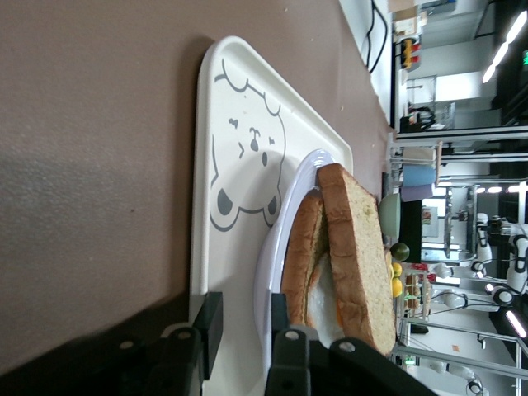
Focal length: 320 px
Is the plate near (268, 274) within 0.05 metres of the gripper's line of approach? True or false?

true

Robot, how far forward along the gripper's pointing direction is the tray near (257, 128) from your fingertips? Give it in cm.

7.3 centimetres more.

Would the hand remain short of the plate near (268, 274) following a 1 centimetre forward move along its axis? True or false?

true

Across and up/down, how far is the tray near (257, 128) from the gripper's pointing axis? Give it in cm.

The gripper should go 0.4 centimetres to the right and 10.8 centimetres up.

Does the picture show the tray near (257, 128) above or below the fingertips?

The tray near (257, 128) appears above the fingertips in the picture.

